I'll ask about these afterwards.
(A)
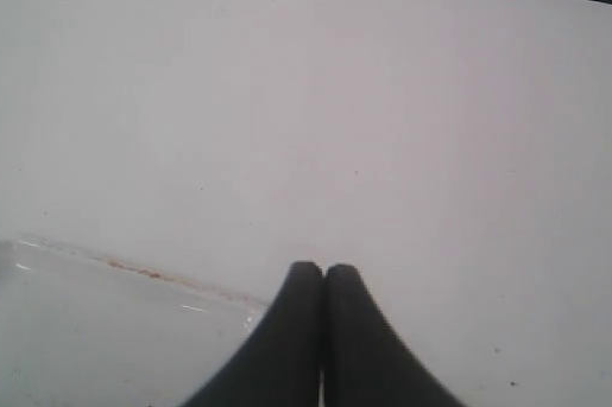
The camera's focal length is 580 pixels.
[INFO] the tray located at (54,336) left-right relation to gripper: left
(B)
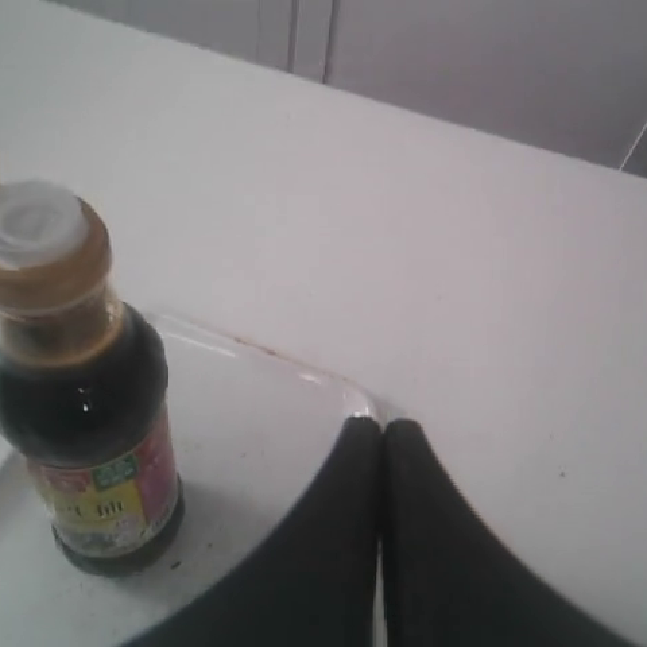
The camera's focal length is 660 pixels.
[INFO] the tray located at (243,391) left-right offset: left 3.5 inches
